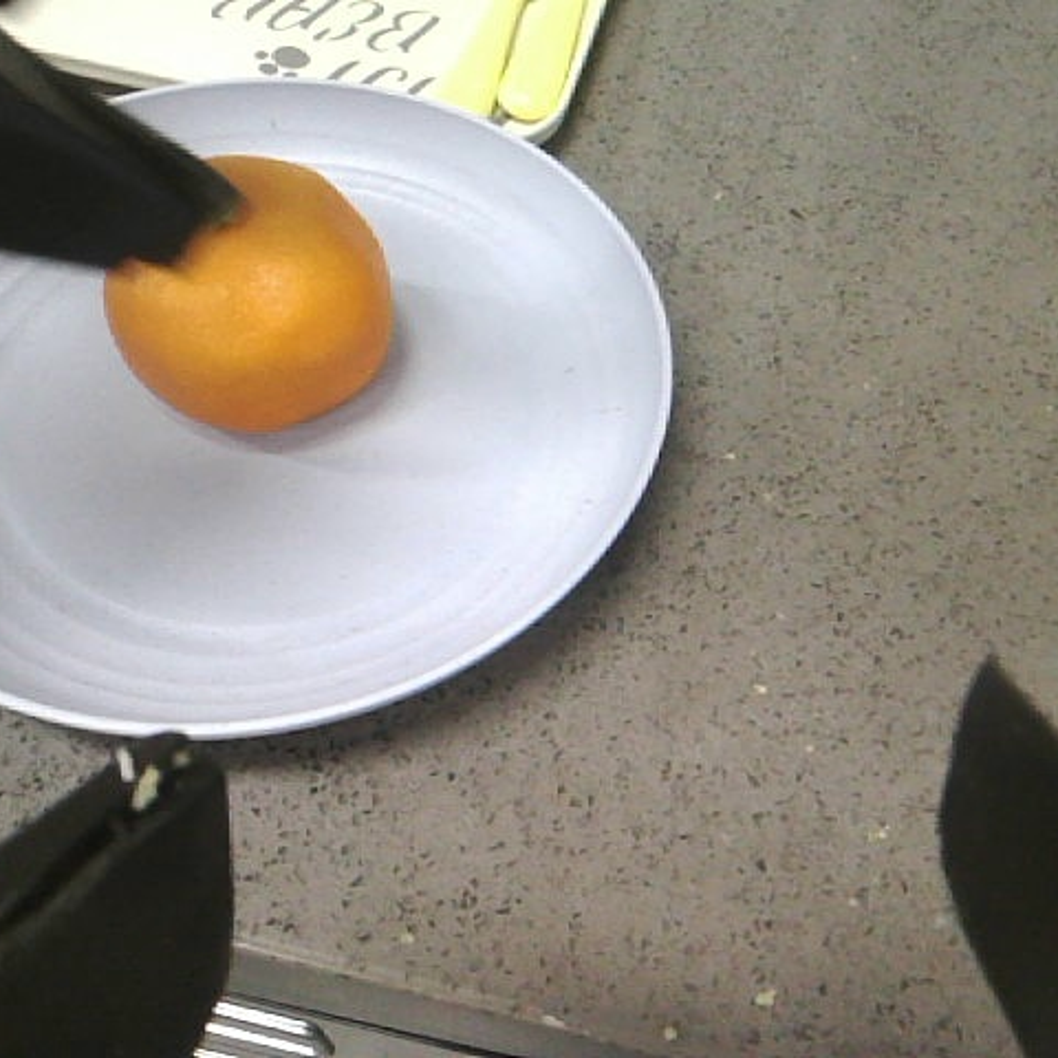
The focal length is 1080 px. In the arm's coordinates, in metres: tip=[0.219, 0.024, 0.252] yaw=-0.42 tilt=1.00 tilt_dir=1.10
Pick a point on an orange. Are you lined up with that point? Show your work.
Orange: at (258, 309)
Where the gripper would land if it went straight down: (545, 1053)
Offset right in the picture ≈ -0.071 m
Offset up in the picture ≈ 0.154 m
Picture right, in the arm's axes = (cos(yaw), sin(yaw)) = (cos(-0.42), sin(-0.42)) = (0.913, -0.408)
Picture up, in the arm's axes = (-sin(yaw), cos(yaw)) = (0.408, 0.913)
Move = offset right × picture right + offset up × picture up = -0.071 × (0.913, -0.408) + 0.154 × (0.408, 0.913) = (-0.002, 0.170) m
New position = tip + move = (0.219, 0.024) + (-0.002, 0.170) = (0.217, 0.194) m
Distance to move = √((-0.002)² + 0.170²) = 0.170 m
Lined up (within 0.02 m)? 0.170 ≥ 0.02, so no
